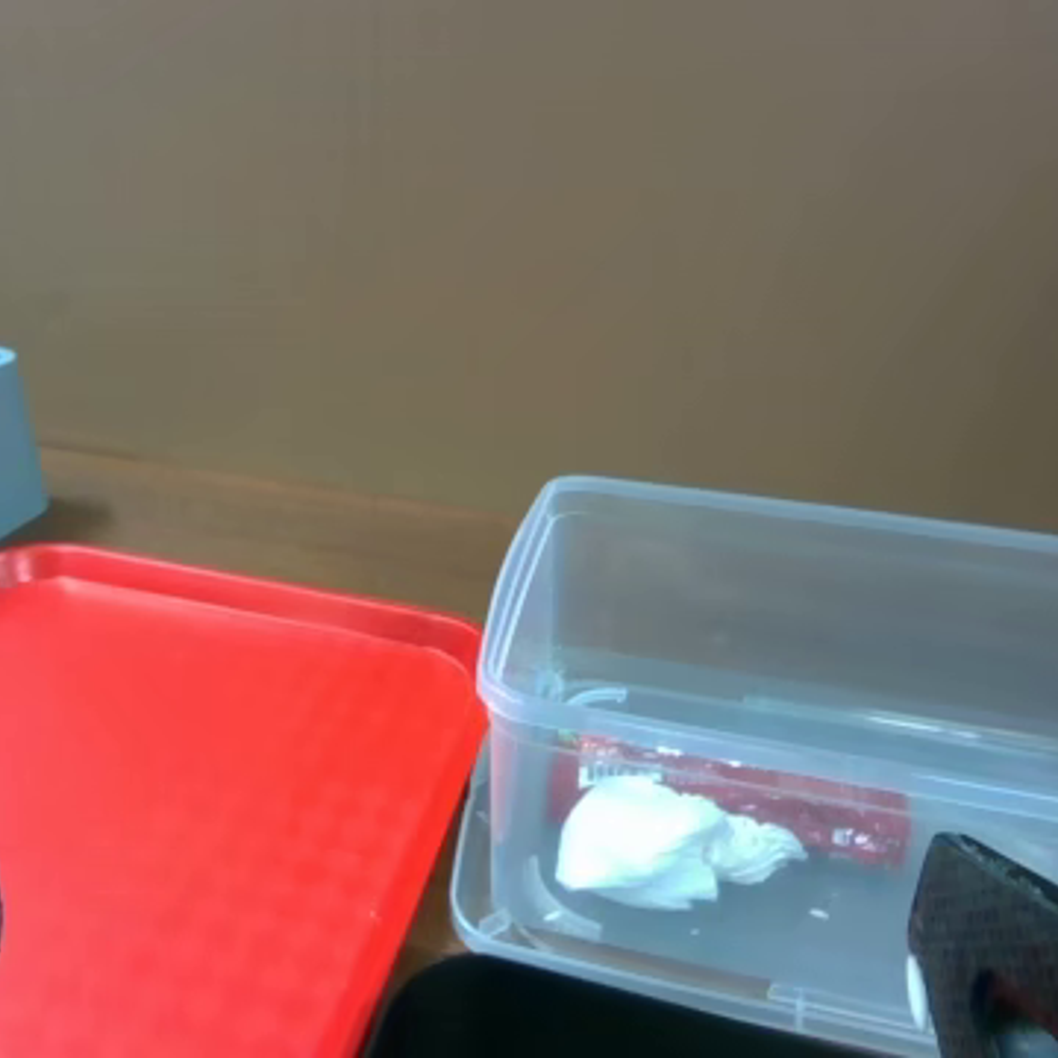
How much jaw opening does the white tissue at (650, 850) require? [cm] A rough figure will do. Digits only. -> 6
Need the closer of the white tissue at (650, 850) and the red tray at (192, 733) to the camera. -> white tissue
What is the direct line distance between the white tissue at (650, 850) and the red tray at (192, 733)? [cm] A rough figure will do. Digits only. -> 21
